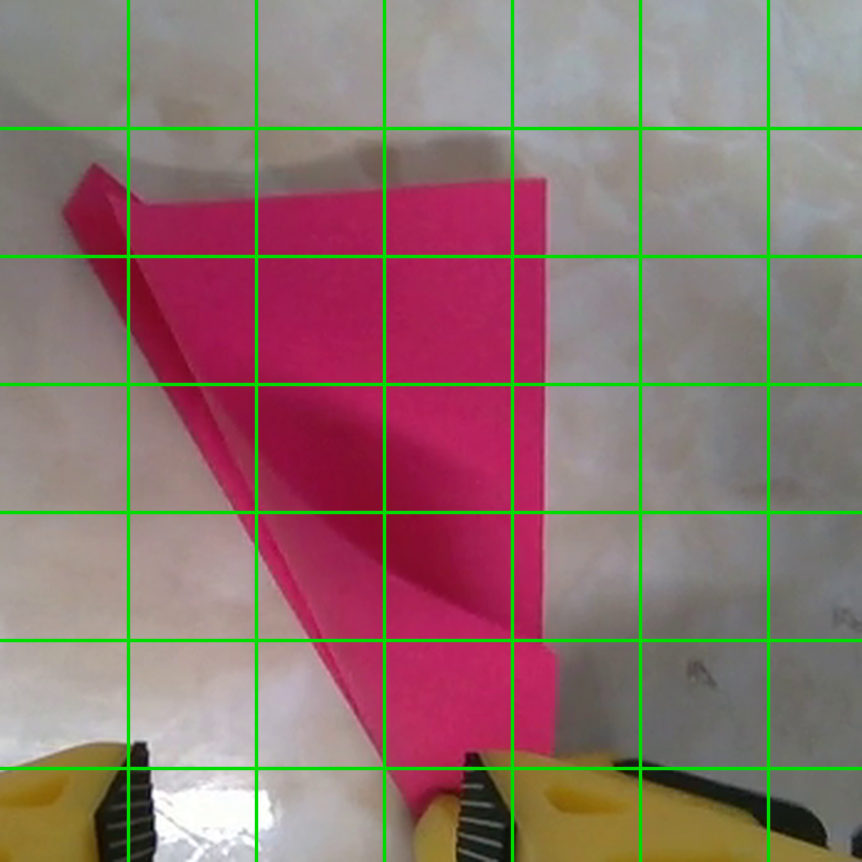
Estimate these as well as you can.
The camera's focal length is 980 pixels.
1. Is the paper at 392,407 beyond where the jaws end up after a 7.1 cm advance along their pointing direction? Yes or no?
Yes.
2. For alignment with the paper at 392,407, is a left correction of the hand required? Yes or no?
No.
